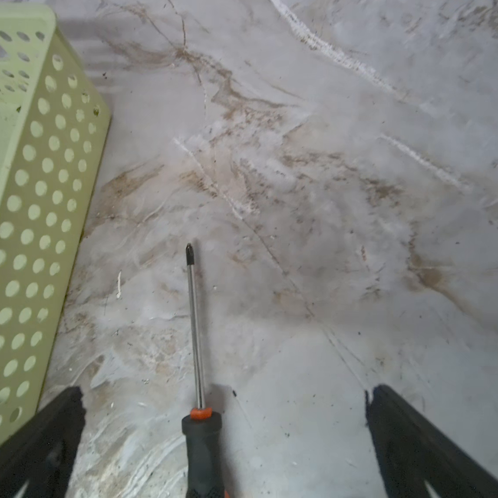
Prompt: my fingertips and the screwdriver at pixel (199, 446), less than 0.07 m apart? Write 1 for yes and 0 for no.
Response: 0

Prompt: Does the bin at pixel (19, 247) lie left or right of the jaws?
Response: Left

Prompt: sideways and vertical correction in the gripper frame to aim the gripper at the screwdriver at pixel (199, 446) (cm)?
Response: 1.8 cm left, 9.2 cm down

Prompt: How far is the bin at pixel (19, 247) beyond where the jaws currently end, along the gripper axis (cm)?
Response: 8.9 cm

